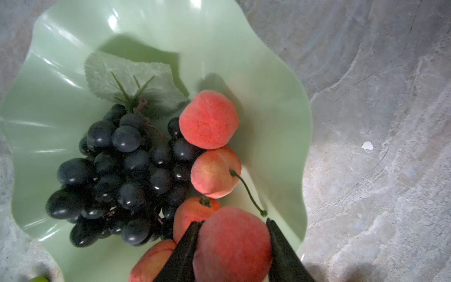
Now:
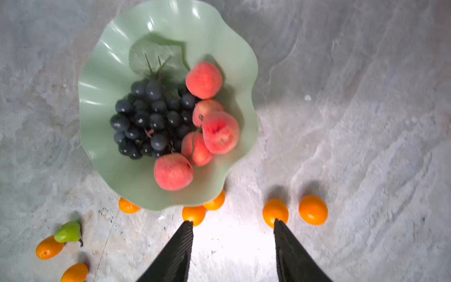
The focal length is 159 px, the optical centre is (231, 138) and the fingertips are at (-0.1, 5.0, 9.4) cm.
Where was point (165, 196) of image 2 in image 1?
out of view
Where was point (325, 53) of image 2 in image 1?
[404, 77]
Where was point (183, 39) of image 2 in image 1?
[174, 50]
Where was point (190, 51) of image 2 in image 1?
[187, 66]
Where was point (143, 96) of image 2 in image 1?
[111, 147]
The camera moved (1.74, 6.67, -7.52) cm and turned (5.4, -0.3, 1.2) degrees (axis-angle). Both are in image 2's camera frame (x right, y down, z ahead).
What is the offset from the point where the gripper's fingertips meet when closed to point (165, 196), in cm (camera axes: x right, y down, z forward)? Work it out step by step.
Same point in image 1: out of view, so can't triangulate
Depth ≈ 19.2 cm
Right of the camera ≈ -8.1 cm
Down from the camera ≈ 6.5 cm
From the fingertips = (right, down, depth) − fingertips = (-8.1, 6.5, 19.2) − (-0.1, 5.0, 9.4) = (-8.0, 1.5, 9.8) cm
If I closed now, would that point be between the fingertips? no
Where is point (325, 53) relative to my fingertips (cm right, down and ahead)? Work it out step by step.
Same point in image 1: (404, 77)
Lens distortion: small
Corrected for the turn = (404, 77) rotated by (-5.4, 0.3, -1.2) degrees = (399, 90)
Disparity in x = 399 − 325 = 74 px
Pixels from centre = 399 − 231 = 168 px
Depth = (focal length × move right − pixels from centre × move ahead) ÷ disparity = (159 × 1.74 − 168 × (-7.52)) ÷ 74 = (276.66 − (-1263.36)) ÷ 74 = 1540.02 ÷ 74 = 20.8 cm
Right of the camera ≈ 12.3 cm
Down from the camera ≈ -10.5 cm
From the fingertips = (right, down, depth) − fingertips = (12.3, -10.5, 20.8) − (-0.1, 5.0, 9.4) = (12.4, -15.5, 11.4) cm
If I closed now, would that point be between the fingertips? no
